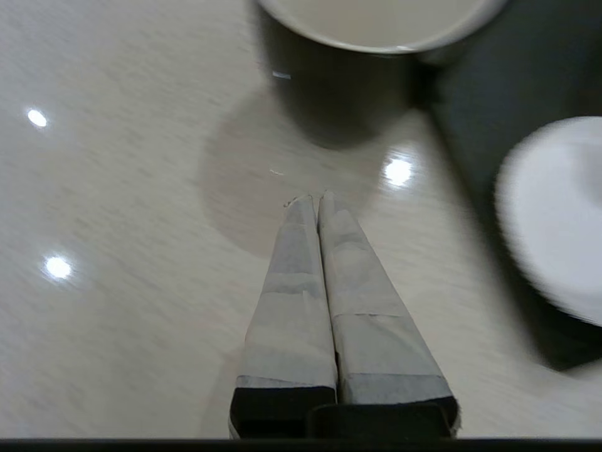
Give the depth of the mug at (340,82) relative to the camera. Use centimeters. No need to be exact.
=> 15 cm
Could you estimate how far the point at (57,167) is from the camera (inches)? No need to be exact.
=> 9 in
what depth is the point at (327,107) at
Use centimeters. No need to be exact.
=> 17 cm
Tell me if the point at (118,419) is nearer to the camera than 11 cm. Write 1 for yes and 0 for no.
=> 0
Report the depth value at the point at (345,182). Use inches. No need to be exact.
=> 9 in
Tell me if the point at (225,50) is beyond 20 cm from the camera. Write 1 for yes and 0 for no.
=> 1
